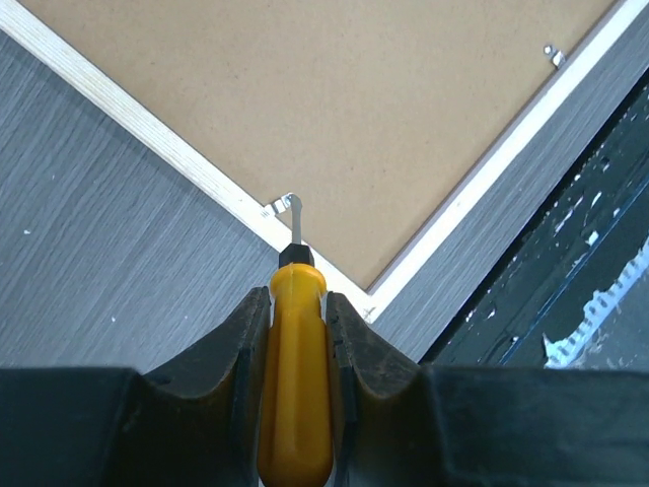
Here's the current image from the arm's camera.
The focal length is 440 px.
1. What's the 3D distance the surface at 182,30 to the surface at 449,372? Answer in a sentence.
That's roughly 25.5 cm.
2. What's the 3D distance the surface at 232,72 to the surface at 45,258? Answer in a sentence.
That's roughly 15.7 cm.
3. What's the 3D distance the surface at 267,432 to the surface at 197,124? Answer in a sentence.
That's roughly 20.0 cm.
